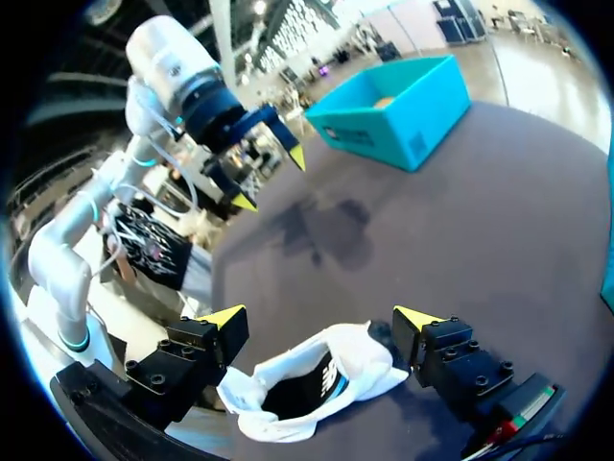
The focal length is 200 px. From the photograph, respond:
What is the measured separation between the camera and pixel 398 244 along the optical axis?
0.964 ft

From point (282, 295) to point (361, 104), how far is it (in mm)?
636

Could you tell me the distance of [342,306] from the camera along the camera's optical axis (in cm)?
29.8

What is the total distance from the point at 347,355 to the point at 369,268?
180 mm

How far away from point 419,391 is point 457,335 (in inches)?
7.14

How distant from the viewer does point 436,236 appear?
0.257 metres

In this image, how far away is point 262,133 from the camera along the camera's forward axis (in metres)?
2.577

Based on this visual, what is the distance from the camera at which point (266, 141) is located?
2519 millimetres

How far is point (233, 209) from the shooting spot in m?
3.236

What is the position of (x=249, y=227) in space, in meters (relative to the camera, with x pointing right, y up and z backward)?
(-0.251, 0.032, -0.690)

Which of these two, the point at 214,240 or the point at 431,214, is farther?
the point at 214,240

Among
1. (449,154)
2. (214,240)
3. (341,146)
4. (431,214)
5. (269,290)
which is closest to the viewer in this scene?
(431,214)

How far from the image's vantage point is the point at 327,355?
19.3cm

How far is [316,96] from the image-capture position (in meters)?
4.170

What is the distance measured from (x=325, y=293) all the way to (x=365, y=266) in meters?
0.080

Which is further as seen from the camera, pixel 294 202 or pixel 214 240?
pixel 214 240

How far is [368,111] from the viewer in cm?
28.8

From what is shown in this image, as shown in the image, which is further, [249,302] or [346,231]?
[249,302]

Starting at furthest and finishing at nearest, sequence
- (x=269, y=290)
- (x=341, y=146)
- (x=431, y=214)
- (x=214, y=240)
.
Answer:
1. (x=214, y=240)
2. (x=341, y=146)
3. (x=269, y=290)
4. (x=431, y=214)

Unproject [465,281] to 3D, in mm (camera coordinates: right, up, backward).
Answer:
(181, -57, -200)

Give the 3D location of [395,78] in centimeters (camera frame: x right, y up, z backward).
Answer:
(23.0, 48.3, -44.6)

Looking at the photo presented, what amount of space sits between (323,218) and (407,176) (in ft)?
0.654

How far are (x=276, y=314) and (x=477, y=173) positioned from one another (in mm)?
455
